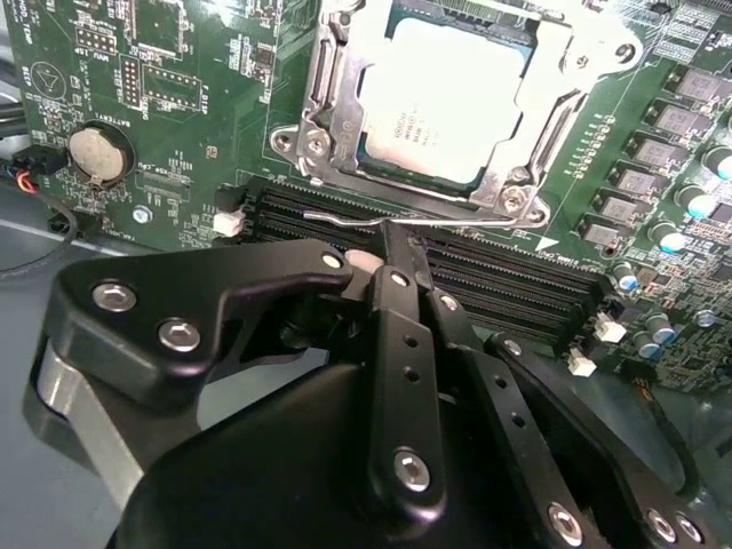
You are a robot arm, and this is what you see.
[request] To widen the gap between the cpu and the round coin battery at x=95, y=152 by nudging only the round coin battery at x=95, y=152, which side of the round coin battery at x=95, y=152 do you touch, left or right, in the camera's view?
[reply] Right
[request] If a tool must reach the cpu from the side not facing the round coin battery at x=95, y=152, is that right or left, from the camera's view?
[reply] Right
